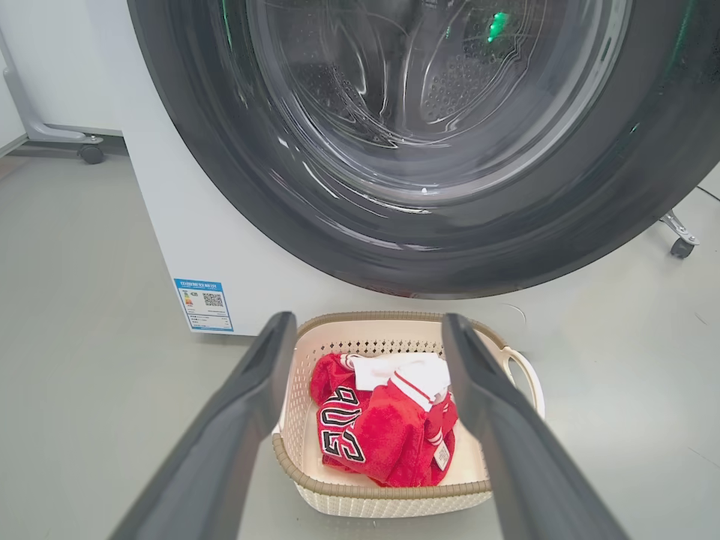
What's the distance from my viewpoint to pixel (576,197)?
About 36.0 cm.
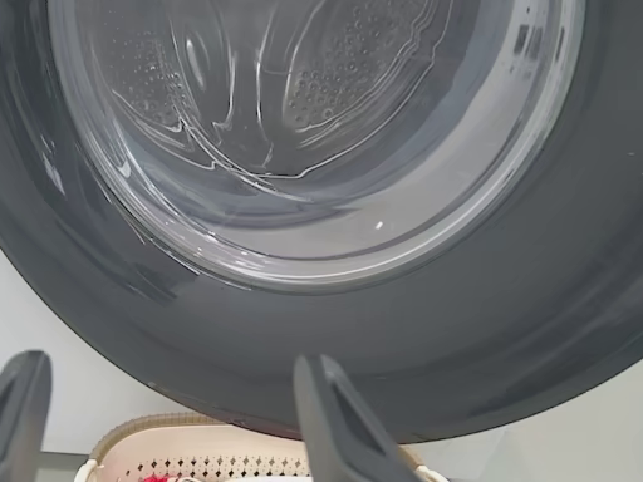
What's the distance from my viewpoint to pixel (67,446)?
About 58.1 cm.
